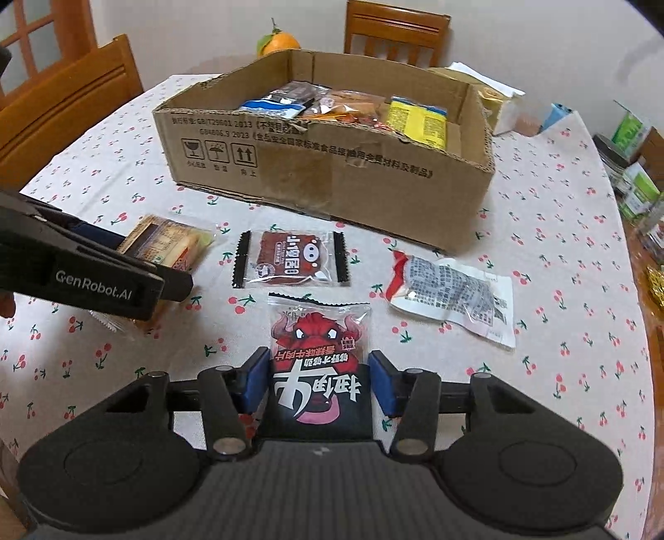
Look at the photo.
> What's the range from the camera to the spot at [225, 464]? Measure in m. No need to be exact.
approximately 0.05 m
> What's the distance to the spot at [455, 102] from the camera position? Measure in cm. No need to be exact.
approximately 32 cm
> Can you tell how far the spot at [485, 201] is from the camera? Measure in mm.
approximately 256 mm
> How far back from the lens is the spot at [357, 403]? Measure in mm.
approximately 123 mm
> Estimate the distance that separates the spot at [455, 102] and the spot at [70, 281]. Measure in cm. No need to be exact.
approximately 42 cm
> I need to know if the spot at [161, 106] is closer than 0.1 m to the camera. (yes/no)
no
